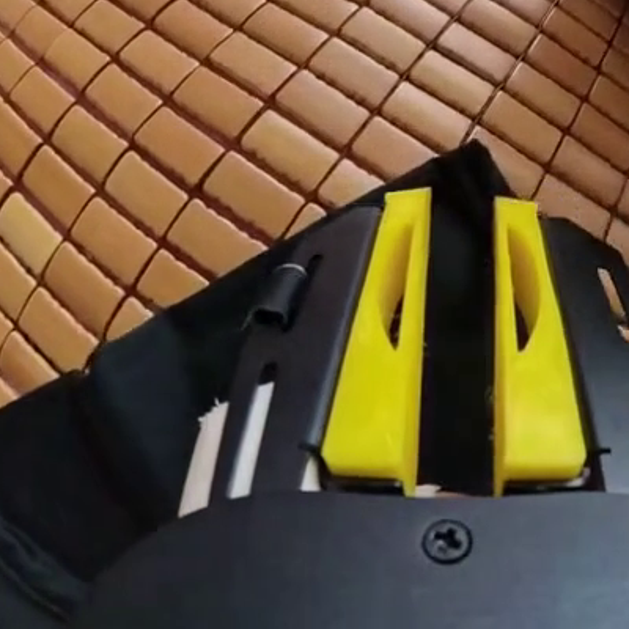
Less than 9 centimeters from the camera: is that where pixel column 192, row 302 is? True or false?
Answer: False.
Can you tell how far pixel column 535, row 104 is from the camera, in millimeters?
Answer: Close to 180 millimeters.
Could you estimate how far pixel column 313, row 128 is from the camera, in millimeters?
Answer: Its depth is about 185 millimeters.
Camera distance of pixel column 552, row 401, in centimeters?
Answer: I'd say 6.7 centimeters.
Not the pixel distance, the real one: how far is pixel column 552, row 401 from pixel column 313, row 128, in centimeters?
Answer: Straight line: 15.8 centimeters.
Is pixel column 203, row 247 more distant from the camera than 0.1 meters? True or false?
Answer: True.
